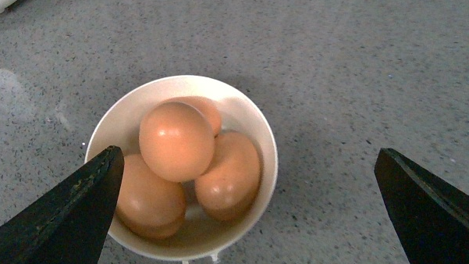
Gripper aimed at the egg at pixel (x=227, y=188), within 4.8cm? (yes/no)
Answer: No.
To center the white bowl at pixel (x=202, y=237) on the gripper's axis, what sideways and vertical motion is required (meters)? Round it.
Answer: You'd move 0.02m to the left and 0.10m down.
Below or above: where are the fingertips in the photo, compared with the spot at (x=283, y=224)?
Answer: The fingertips appear above the spot at (x=283, y=224) in the photo.
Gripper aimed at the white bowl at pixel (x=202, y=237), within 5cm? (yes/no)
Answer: No.
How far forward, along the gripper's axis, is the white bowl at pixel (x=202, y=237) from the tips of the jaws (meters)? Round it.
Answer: Looks like 0.04m.
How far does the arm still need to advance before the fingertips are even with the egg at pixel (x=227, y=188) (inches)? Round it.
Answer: Looks like 2in.
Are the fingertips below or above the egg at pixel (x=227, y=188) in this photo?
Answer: In the photo, the fingertips are above the egg at pixel (x=227, y=188).
